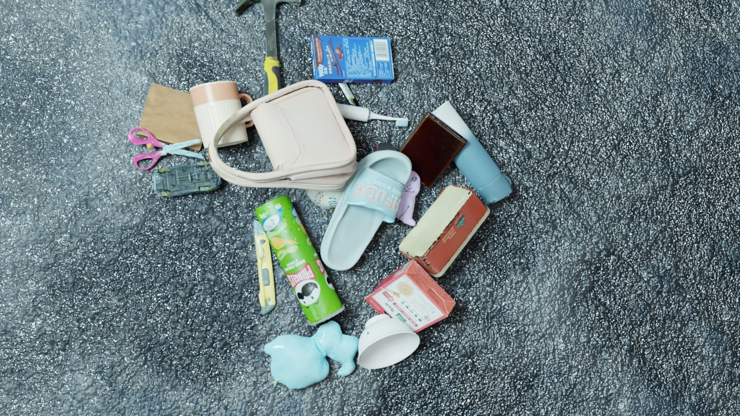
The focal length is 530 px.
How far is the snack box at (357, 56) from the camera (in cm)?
101.9
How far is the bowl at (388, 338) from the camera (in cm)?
96.6
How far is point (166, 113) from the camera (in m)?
0.957
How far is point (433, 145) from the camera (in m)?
1.001
